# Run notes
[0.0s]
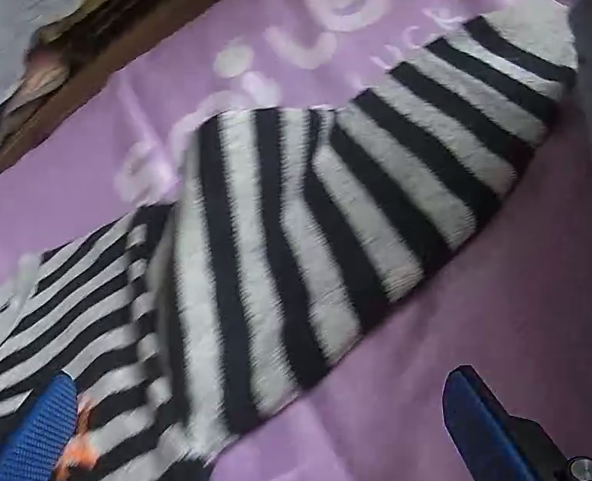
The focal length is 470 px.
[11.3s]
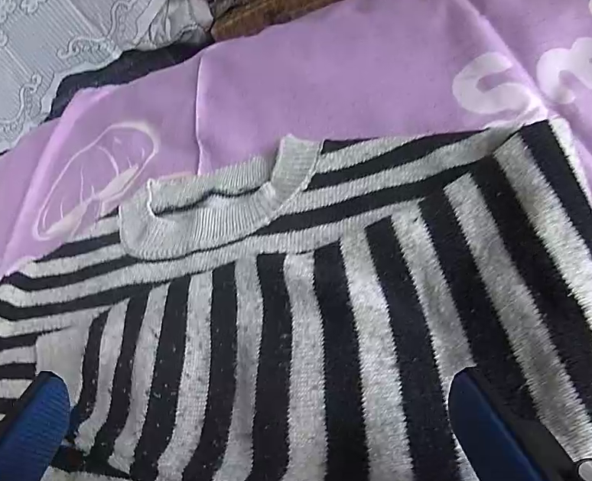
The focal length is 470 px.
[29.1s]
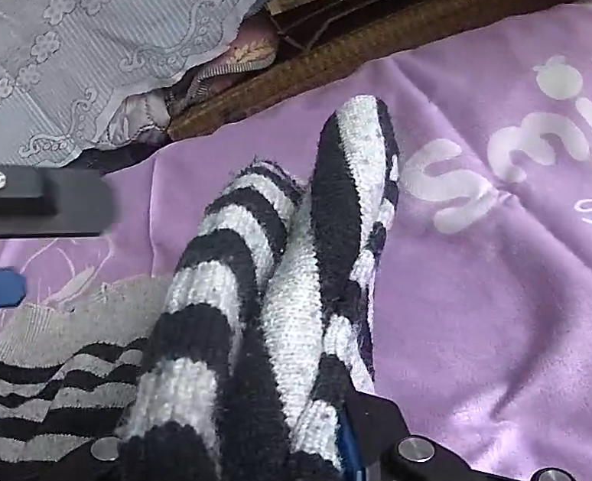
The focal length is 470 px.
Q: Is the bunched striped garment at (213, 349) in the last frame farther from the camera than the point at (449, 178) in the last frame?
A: no
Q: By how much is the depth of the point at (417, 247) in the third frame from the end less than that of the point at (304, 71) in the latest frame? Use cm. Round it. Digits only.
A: 37
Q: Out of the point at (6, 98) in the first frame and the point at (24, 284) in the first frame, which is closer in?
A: point at (24, 284) in the first frame
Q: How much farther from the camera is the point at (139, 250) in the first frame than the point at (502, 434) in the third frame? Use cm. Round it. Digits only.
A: 11
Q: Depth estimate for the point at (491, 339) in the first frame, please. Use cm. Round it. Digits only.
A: 15
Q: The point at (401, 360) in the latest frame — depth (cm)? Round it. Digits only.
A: 18
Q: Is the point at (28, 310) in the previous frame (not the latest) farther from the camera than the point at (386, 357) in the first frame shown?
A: yes
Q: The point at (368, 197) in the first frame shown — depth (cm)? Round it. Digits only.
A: 21
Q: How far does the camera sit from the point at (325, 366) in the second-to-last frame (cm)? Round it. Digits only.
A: 18
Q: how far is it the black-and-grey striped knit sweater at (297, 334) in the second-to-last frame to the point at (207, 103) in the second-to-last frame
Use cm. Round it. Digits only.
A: 25
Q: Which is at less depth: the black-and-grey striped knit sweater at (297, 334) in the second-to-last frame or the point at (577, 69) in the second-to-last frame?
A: black-and-grey striped knit sweater at (297, 334) in the second-to-last frame
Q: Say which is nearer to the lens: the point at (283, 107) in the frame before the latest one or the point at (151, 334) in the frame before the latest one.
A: point at (151, 334) in the frame before the latest one
